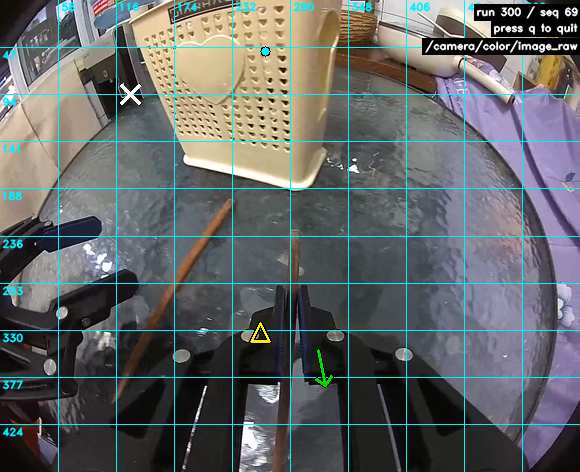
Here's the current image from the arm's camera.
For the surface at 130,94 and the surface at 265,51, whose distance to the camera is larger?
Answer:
The surface at 130,94.
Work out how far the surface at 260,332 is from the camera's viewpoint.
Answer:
~8.4 cm.
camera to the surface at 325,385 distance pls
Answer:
~10.3 cm.
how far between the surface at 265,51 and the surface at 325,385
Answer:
~18.3 cm.
